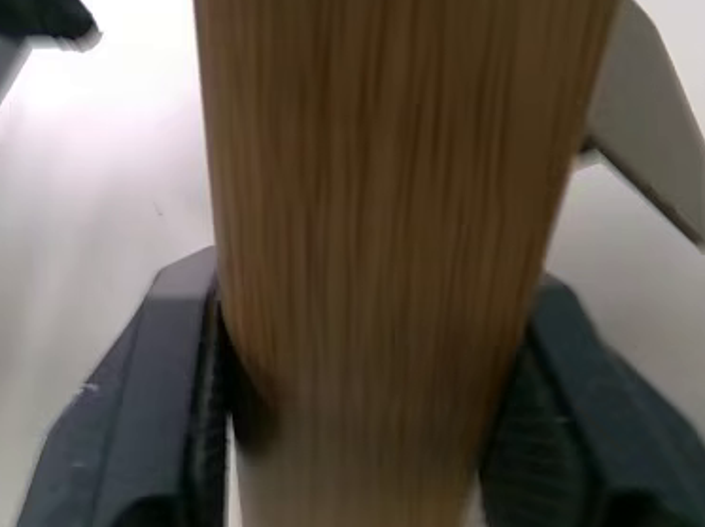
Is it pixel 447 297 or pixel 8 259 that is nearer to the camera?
pixel 447 297

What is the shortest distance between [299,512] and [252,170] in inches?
1.75

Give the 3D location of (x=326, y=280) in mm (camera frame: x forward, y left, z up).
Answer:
(64, 2, -1)

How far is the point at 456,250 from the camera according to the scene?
0.06 m

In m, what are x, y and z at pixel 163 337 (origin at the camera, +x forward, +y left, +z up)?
(0.070, 0.018, -0.007)

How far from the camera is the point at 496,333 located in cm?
6.9

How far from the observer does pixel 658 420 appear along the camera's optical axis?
0.221 feet

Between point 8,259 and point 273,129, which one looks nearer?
point 273,129

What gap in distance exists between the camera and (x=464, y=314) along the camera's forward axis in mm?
67

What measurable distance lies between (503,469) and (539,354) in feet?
0.05

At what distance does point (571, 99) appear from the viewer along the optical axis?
0.06m

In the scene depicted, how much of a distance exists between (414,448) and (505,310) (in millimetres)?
19

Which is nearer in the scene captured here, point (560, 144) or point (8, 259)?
point (560, 144)

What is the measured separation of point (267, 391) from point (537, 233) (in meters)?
0.03

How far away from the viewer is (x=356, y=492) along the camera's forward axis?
8.2 centimetres

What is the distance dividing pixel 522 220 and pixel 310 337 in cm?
2.1

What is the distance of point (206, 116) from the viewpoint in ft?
0.20

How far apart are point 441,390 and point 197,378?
23mm

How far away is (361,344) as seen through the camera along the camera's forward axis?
0.223 feet

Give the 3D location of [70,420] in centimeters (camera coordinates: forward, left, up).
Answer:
(6.2, 2.4, -1.3)

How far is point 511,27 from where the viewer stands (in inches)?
2.16
